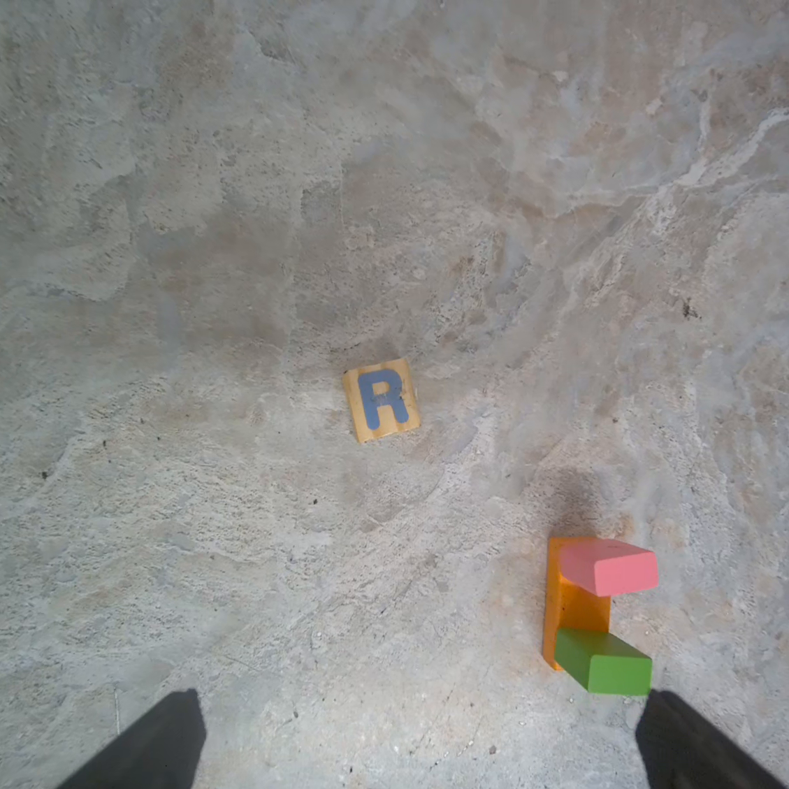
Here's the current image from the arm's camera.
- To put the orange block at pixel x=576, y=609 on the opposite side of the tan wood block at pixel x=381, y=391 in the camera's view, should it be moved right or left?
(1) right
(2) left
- (2)
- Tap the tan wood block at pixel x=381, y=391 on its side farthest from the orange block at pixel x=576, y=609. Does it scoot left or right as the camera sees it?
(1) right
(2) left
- (1)
